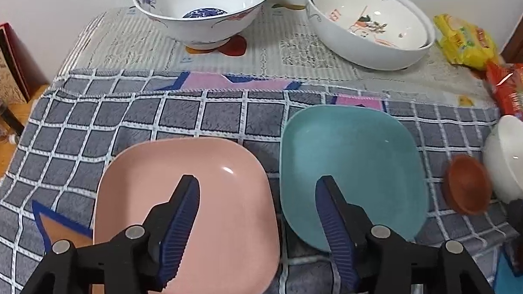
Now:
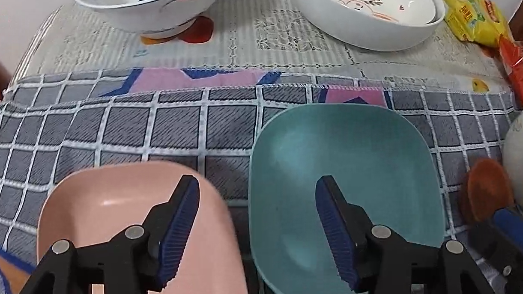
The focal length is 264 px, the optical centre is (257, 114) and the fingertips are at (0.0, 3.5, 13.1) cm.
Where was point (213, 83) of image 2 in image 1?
[250, 86]
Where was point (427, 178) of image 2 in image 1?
[415, 170]
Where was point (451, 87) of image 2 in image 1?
[439, 101]
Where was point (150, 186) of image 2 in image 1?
[203, 157]
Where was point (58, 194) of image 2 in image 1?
[119, 162]
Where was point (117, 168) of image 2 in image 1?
[176, 142]
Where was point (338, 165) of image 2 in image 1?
[344, 155]
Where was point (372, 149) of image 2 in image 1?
[371, 144]
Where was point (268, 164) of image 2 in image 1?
[293, 149]
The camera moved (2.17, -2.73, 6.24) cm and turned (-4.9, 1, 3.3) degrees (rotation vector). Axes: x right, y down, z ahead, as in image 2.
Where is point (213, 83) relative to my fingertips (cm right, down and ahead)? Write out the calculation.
Same point in image 1: (250, 86)
Lens distortion: small
Corrected for the turn = (250, 86) rotated by (4.9, -1, -3.3) degrees = (243, 63)
Parallax in x = 243 - 213 = 30 px
Pixels from centre = 243 - 257 = -14 px
Depth = (focal length * move right - pixels from centre * move ahead) / parallax = (264 * 2.17 - (-14) * 6.24) / 30 = (572.88 - (-87.36)) / 30 = 660.24 / 30 = 22.0 cm
Right of the camera = (x - centre x) * depth / focal length = (213 - 257) * 22.0 / 264 = -3.7 cm
Down from the camera = (y - centre y) * depth / focal length = (83 - 114) * 22.0 / 264 = -2.6 cm
From the fingertips = (right, down, depth) - fingertips = (-3.7, -2.6, 22.0) - (0.0, 3.5, 13.1) = (-3.7, -6.1, 8.9) cm
Would closing now pinch that exact spot? no
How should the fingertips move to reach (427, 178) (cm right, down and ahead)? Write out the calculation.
Same point in image 1: (415, 170)
Lens distortion: too large to triangulate
Depth ~ 16.7 cm
Right of the camera ~ 13.0 cm
Down from the camera ~ 4.9 cm
From the fingertips = (right, down, depth) - fingertips = (13.0, 4.9, 16.7) - (0.0, 3.5, 13.1) = (13.0, 1.4, 3.6) cm
Would closing now pinch that exact spot? no
